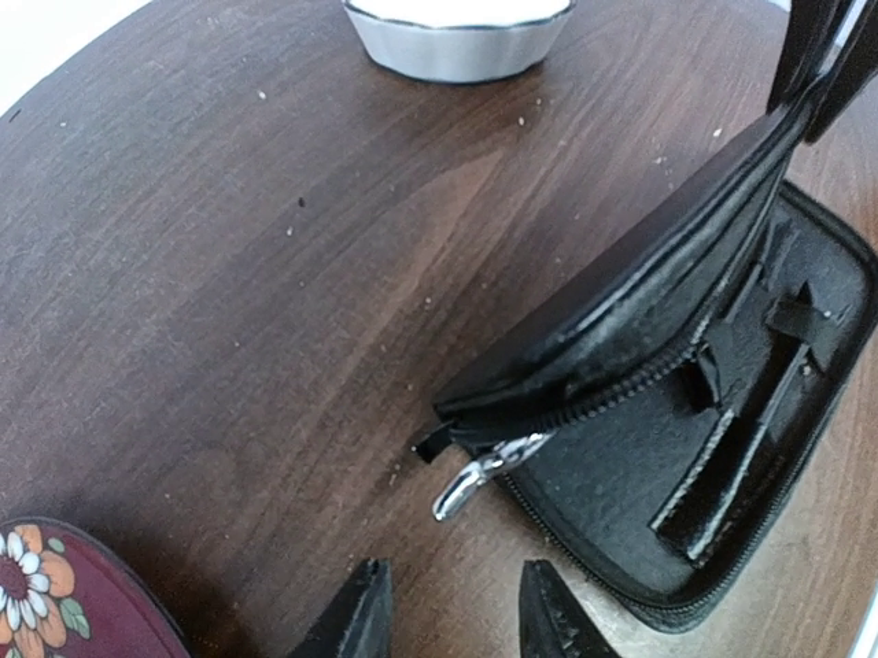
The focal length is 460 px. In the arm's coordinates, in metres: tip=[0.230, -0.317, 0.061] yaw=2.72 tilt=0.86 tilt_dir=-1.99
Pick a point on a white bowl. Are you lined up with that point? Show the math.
White bowl: pixel (461, 34)
Going straight down, the gripper lands at: (454, 569)
Offset right in the picture: about 0.002 m
Offset up in the picture: about 0.225 m
Picture right, in the arm's axes = (cos(yaw), sin(yaw)) = (cos(2.72), sin(2.72)) = (-0.912, 0.409)
Picture up, in the arm's axes = (-sin(yaw), cos(yaw)) = (-0.409, -0.912)
Move = offset right * picture right + offset up * picture up = 0.002 * (-0.912, 0.409) + 0.225 * (-0.409, -0.912) = (-0.094, -0.204) m
Target = tip + move = (0.230, -0.317) + (-0.094, -0.204) = (0.136, -0.521) m
Length of the move = sqrt((-0.094)^2 + (-0.204)^2) = 0.225 m
Lined up (within 0.02 m)? 0.225 >= 0.02, so no
